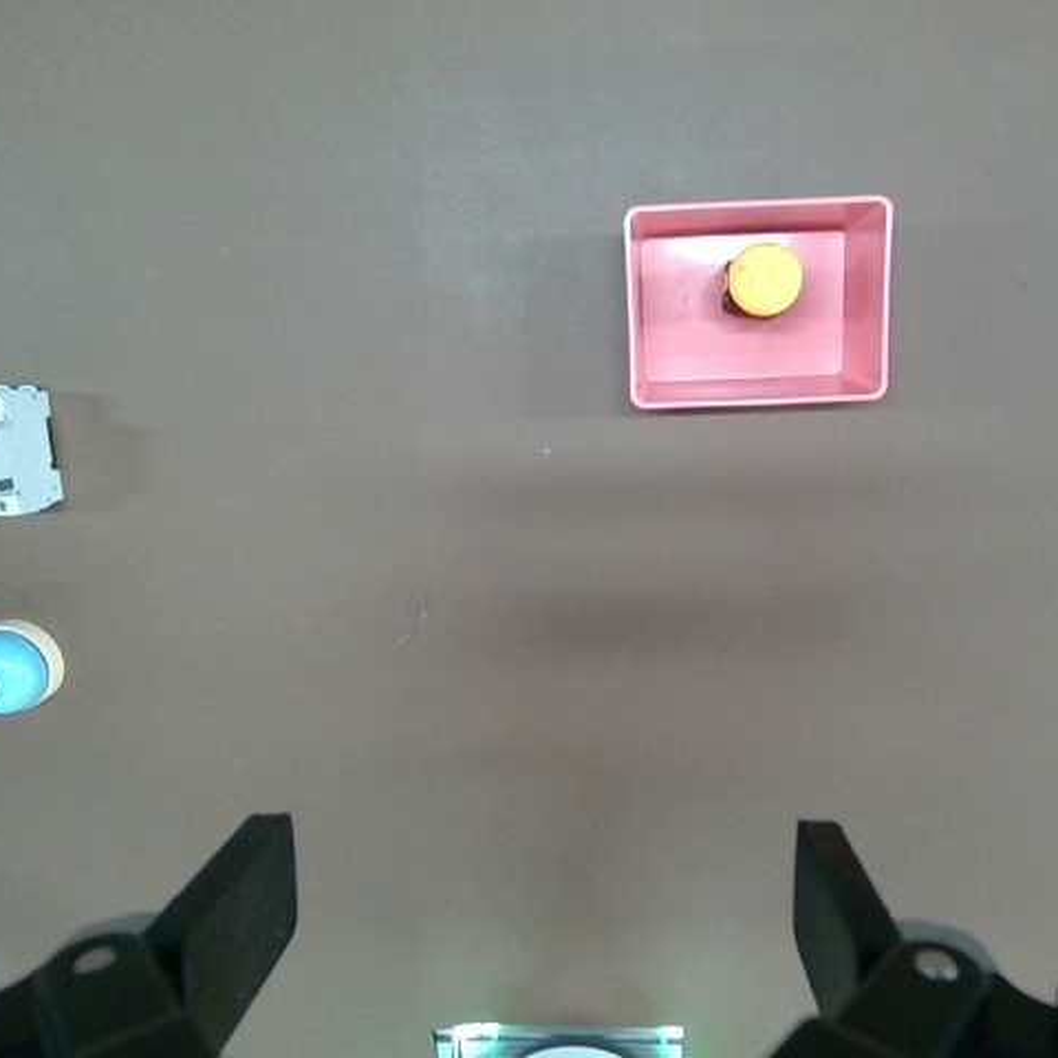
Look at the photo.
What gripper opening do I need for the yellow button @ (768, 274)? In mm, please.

Around 40 mm, I'd say.

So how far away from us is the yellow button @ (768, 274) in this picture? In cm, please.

That's 45.0 cm.

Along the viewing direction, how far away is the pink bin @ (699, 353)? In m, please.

0.539 m.

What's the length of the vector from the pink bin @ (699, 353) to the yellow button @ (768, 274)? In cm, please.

About 9.5 cm apart.

